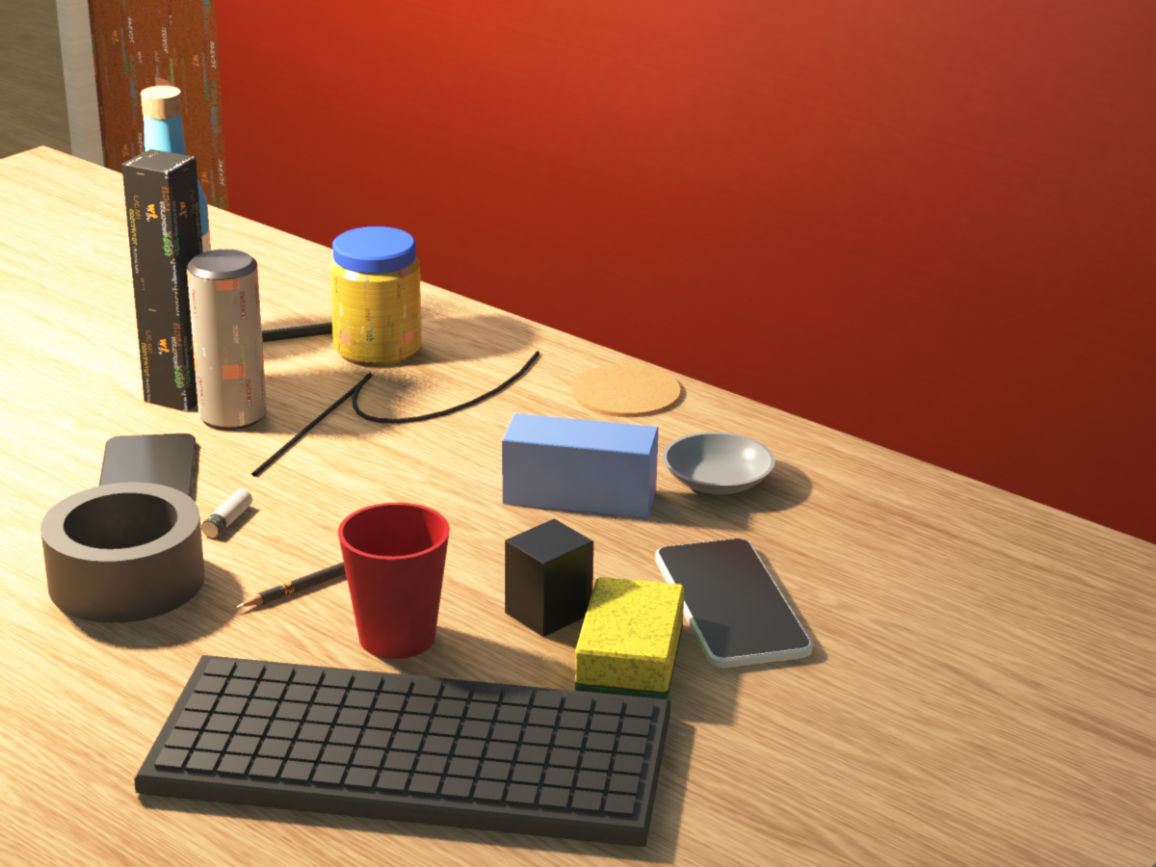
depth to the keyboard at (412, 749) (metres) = 1.23
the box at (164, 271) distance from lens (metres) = 1.59
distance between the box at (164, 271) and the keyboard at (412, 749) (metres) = 0.53
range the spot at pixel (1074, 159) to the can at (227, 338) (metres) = 0.71
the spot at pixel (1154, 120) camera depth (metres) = 1.65
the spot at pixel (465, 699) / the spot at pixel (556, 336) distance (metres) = 0.56
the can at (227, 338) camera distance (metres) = 1.58
